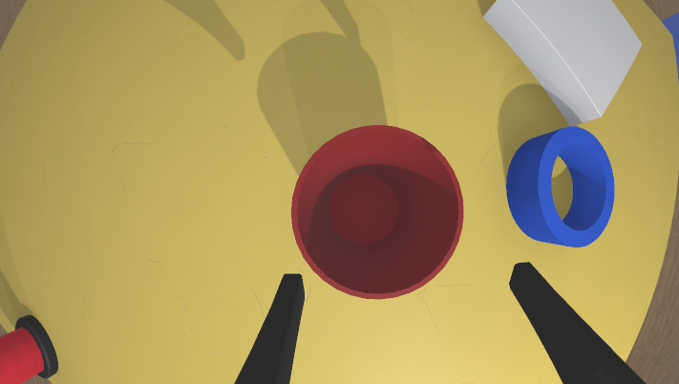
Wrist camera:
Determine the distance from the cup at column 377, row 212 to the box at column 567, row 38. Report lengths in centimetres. 25.0 centimeters
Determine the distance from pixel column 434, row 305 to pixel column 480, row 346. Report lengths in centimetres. 7.1 centimeters
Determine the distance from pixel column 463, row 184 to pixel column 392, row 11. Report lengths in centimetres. 17.5 centimeters
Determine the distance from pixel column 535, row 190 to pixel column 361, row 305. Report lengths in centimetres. 16.9 centimeters
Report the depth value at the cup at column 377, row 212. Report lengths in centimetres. 23.3 centimeters
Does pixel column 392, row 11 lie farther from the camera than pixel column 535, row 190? yes
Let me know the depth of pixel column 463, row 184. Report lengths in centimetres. 23.9 centimeters
